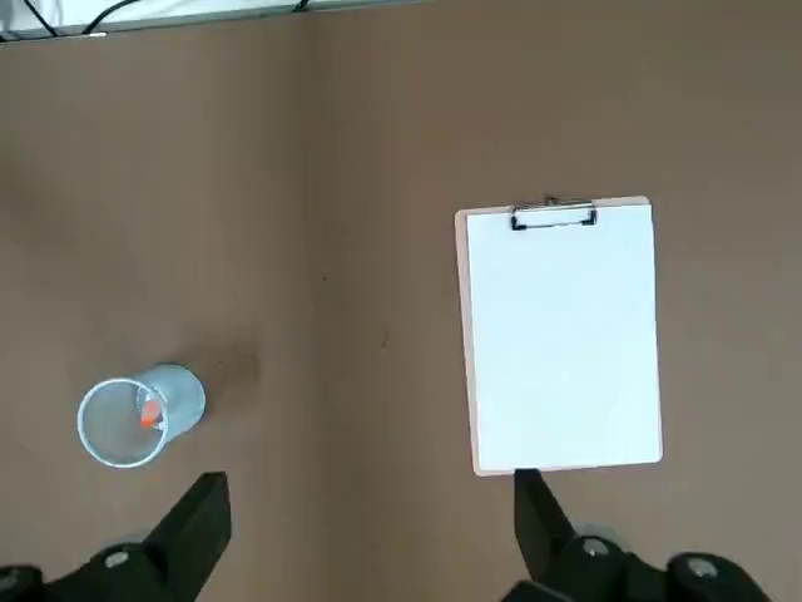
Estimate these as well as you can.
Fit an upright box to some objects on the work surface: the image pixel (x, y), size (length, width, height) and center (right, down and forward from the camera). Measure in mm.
translucent plastic cup: [122, 422], [93, 88, 95], [-271, 119, 523] mm

